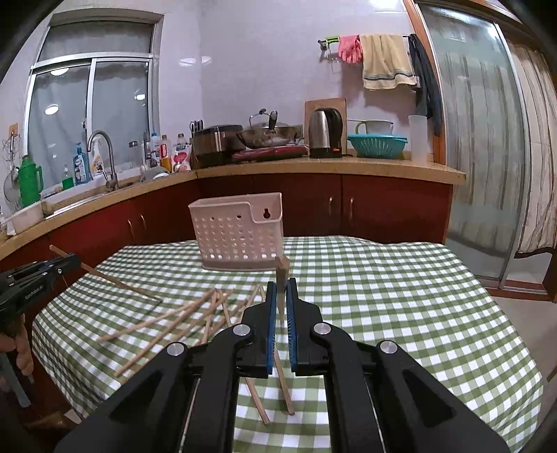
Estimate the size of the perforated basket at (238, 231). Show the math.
Real span ≈ 15.5 cm
Edge pixels: (234, 195), (240, 270)
Span in pixels = √((240 - 234)² + (270 - 195)²) = 75 px
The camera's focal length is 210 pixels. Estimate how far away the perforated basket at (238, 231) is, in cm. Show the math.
Distance from the camera = focal length · real span / span in pixels = 210 · 15.5 / 75 = 43.4 cm
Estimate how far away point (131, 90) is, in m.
1.08
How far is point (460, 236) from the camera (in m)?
1.08
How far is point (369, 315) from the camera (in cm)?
28.0
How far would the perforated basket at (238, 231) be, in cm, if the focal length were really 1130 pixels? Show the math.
Distance from the camera = focal length · real span / span in pixels = 1130 · 15.5 / 75 = 233.5 cm
